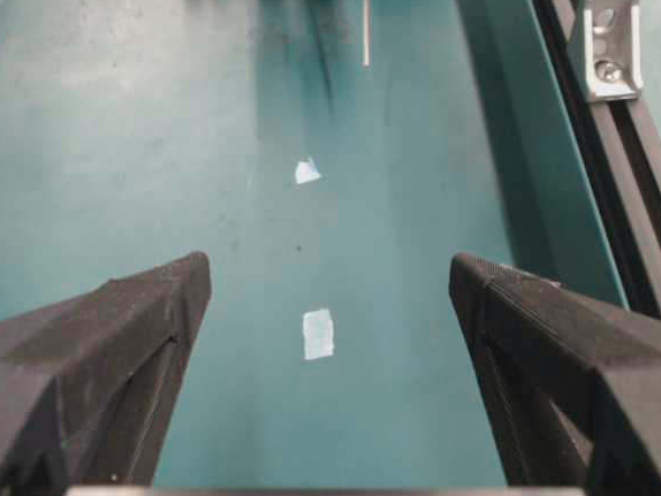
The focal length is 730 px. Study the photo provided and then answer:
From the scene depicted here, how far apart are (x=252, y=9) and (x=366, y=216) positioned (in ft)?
0.437

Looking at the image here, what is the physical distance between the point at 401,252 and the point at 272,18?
14.2 cm

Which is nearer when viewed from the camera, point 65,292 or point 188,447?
point 188,447

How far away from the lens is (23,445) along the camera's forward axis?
8.0cm

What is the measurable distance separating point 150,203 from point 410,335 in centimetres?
11.4

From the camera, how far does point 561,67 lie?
0.921ft

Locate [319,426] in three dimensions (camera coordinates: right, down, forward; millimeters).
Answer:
(-3, 56, 232)

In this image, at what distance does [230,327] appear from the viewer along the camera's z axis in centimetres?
25.2

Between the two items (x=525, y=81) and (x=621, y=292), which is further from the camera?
(x=525, y=81)

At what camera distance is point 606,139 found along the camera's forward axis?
0.802 ft

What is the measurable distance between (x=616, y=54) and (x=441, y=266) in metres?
0.096

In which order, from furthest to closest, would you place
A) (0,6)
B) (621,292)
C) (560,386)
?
(0,6)
(621,292)
(560,386)

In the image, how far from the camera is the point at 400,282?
259 mm

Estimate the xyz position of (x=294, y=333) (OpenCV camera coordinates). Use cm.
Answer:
(-1.2, 2.9, 25.0)

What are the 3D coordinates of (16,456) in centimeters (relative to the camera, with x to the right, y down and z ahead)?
(-3.4, 2.3, 7.9)

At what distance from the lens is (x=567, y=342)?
103mm

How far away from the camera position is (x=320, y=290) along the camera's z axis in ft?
0.849

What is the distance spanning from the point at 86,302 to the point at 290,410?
0.119 metres

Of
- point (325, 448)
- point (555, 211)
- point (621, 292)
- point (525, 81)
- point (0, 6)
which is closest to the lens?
point (325, 448)

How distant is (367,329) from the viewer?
250 mm

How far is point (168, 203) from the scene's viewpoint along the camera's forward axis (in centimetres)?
28.3

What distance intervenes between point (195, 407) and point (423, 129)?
143 mm

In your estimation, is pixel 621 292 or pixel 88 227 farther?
pixel 88 227
